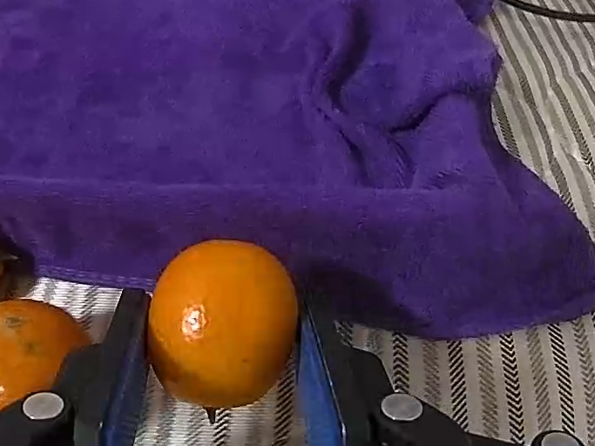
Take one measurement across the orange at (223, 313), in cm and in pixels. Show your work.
True span ≈ 3.5 cm
Edge pixels: (207, 408), (237, 241)
Span in the image = √((237 - 207)² + (408 - 241)²) = 170 px
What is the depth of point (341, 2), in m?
0.228
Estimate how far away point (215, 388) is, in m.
0.097
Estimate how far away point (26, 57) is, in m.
0.254
